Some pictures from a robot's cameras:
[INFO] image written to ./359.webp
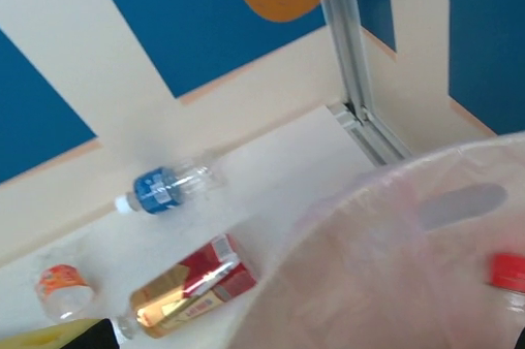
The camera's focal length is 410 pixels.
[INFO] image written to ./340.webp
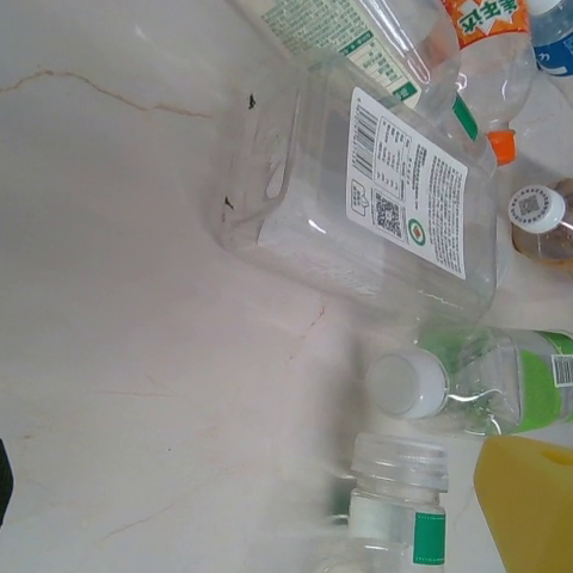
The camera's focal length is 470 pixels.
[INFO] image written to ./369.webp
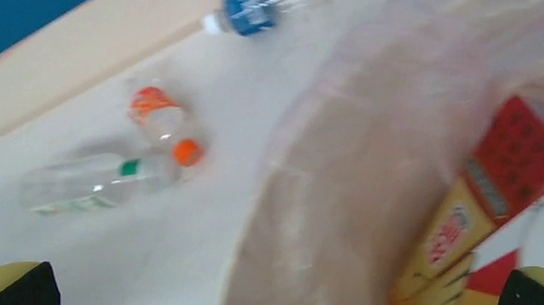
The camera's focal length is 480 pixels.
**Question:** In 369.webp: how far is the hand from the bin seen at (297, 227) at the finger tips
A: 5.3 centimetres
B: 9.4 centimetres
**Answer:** B

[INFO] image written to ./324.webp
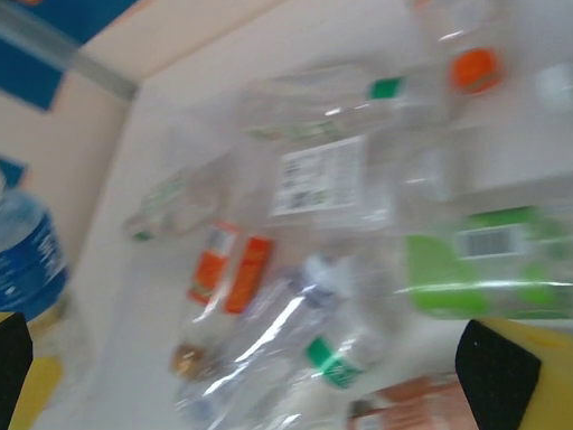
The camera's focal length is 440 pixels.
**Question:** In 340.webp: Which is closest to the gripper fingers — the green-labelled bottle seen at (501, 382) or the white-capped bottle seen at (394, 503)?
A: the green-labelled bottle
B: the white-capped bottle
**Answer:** B

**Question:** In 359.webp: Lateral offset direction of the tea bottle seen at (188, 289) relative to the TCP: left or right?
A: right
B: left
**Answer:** B

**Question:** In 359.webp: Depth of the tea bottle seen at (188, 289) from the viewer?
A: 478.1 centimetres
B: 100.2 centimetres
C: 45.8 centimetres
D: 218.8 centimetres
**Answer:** C

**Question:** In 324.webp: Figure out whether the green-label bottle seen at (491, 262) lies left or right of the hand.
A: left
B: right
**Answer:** B

